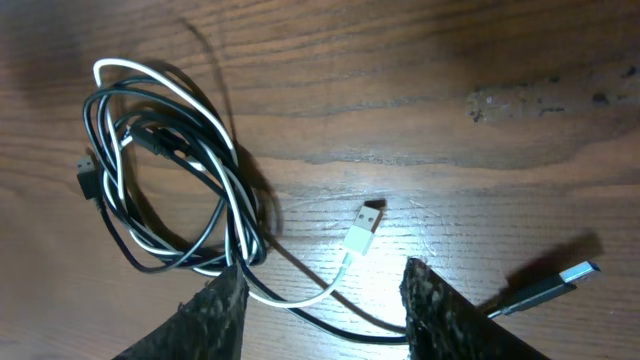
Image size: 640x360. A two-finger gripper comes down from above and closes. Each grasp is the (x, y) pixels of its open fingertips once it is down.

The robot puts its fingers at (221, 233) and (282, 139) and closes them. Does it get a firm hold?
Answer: No

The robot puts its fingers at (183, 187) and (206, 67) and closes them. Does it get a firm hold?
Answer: Yes

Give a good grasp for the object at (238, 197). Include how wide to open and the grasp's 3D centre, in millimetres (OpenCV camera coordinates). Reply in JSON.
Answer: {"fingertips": [[158, 169], [216, 79]], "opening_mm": 80, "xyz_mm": [-83, -31, 204]}

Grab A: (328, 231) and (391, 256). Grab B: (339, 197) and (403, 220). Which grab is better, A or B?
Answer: A

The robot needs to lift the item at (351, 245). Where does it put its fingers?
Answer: [[333, 218], [394, 242]]

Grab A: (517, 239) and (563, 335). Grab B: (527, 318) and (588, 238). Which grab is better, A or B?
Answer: A

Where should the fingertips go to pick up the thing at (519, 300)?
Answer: [[522, 261], [563, 312]]

